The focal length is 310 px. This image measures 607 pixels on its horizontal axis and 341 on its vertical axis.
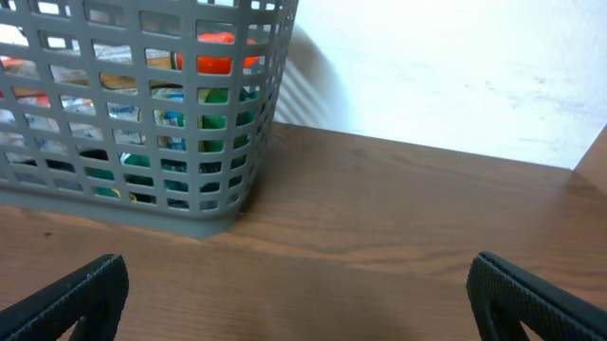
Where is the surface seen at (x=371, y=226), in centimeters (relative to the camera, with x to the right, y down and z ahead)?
(8.8, 7.3, 38.5)

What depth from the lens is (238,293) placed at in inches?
10.97

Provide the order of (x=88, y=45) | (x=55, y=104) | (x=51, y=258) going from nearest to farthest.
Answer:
(x=88, y=45) < (x=55, y=104) < (x=51, y=258)

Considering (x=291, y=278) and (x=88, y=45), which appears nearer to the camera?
(x=88, y=45)

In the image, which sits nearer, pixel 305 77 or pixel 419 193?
pixel 419 193

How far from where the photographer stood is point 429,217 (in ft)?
1.37

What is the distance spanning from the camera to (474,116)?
1.922ft

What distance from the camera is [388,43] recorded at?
1.746 ft

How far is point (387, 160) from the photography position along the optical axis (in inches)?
21.49

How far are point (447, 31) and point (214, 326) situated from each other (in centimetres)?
55.0

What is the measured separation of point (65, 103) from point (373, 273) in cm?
31.9

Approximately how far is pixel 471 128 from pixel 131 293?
615 millimetres

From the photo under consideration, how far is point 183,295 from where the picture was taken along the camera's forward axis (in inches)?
10.59

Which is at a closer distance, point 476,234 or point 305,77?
point 476,234

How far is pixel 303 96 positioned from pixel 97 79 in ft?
1.33

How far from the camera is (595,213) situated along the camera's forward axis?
49.1 centimetres

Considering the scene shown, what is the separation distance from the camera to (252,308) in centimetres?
26.8

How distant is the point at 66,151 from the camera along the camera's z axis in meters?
0.27

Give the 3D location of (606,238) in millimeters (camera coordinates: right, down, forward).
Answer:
(435, 99, 435)

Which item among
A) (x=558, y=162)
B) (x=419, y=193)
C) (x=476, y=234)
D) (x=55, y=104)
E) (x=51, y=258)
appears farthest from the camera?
(x=558, y=162)

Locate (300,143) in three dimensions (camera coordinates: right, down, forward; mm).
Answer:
(-1, -46, 557)

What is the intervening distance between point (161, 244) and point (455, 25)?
54.9 cm

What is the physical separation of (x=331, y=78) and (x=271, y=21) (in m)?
0.36
